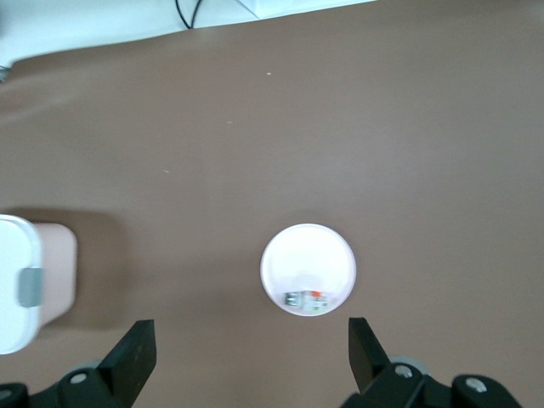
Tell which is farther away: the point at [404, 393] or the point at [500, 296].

The point at [500, 296]

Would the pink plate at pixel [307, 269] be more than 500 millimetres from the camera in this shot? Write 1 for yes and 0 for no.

1

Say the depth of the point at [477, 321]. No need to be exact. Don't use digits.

Six hundred forty-six millimetres

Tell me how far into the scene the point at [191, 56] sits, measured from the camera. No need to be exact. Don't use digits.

Six hundred eighty-six millimetres

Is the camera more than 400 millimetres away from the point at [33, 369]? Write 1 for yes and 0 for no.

1

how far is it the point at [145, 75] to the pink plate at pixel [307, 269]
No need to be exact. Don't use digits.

Five hundred thirty-one millimetres

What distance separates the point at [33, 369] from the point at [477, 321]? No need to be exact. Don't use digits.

Nine hundred forty millimetres

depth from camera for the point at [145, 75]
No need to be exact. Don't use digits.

Six hundred ninety-four millimetres

